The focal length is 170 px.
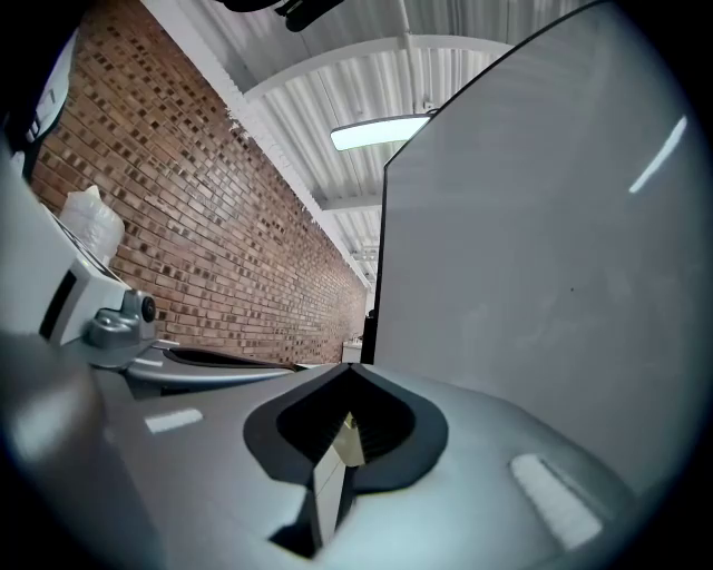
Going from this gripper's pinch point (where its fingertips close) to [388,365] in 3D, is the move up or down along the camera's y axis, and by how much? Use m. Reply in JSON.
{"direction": "down", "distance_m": 0.130}

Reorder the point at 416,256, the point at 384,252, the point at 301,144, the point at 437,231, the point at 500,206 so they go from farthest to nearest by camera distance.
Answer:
the point at 301,144, the point at 384,252, the point at 416,256, the point at 437,231, the point at 500,206

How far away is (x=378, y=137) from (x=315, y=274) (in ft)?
5.91

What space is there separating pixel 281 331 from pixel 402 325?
5.426 feet

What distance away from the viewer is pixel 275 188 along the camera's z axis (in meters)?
1.46

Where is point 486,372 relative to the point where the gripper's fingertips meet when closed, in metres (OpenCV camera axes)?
(0.180, 0.067, 0.067)

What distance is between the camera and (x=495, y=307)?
0.19m

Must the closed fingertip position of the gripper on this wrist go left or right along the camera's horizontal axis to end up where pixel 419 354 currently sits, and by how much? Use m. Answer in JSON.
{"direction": "right", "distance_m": 0.122}

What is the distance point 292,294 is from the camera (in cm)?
184.2

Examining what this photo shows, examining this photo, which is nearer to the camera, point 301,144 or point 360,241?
point 301,144

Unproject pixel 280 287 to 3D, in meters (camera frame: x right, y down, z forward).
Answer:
(-0.779, 0.059, 1.644)

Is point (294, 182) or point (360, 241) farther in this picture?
point (360, 241)

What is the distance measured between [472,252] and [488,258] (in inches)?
1.18

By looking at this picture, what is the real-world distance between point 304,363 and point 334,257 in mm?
1787

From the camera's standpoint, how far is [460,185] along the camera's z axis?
272mm

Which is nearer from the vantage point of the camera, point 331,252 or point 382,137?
point 382,137

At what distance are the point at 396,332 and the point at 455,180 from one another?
0.34m

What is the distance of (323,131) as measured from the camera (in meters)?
1.45

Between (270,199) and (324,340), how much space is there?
7.021 feet

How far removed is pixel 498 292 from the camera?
18.8 centimetres

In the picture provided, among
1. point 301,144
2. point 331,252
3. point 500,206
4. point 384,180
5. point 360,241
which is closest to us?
point 500,206

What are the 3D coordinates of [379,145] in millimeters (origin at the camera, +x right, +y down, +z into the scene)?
(265, -1545, 1580)

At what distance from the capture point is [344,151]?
1.70 meters

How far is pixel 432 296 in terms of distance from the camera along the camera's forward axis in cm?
28.9

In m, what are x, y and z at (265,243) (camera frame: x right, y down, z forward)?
(-0.830, -0.358, 1.422)

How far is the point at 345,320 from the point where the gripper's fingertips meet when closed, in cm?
358.8

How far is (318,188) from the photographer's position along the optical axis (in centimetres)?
228.7
